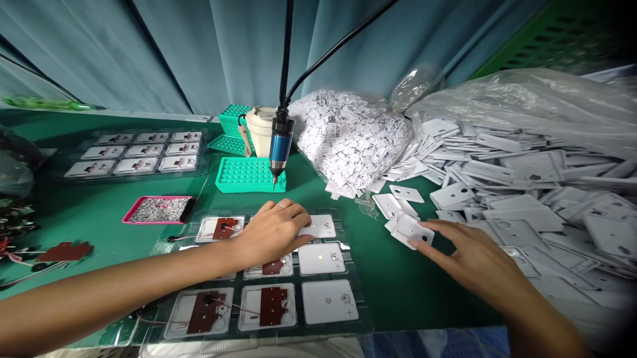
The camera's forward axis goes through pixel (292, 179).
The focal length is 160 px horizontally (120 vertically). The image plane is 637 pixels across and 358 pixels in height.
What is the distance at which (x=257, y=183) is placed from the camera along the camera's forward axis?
308mm

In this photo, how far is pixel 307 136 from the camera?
1.179 ft

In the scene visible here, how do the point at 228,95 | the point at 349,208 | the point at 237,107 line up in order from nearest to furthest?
the point at 349,208, the point at 237,107, the point at 228,95

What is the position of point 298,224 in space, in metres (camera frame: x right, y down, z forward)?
(0.008, 0.083, 0.218)

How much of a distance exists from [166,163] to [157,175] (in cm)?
4.4

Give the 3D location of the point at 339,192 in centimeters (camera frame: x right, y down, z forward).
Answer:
(10.5, 3.8, 35.4)

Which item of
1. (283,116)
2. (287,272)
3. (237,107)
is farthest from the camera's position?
(237,107)

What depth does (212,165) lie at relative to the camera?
0.387m

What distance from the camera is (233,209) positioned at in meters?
0.312

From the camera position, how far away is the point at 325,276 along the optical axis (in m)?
0.229

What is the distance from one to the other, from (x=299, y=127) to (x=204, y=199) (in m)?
0.301

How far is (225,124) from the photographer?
435mm

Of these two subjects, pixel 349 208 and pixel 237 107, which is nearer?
pixel 349 208

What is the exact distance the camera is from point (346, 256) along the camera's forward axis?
25.9cm

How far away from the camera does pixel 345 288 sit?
22.3 cm

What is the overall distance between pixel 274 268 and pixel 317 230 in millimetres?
101

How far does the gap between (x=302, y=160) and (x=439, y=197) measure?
333 millimetres

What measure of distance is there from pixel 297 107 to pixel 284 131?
22.9 cm

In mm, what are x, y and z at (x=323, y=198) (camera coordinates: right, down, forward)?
(68, 56, 352)

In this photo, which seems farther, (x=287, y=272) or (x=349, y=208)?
(x=349, y=208)

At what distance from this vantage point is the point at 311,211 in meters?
0.311

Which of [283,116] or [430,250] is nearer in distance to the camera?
[283,116]

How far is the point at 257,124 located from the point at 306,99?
17.0 centimetres
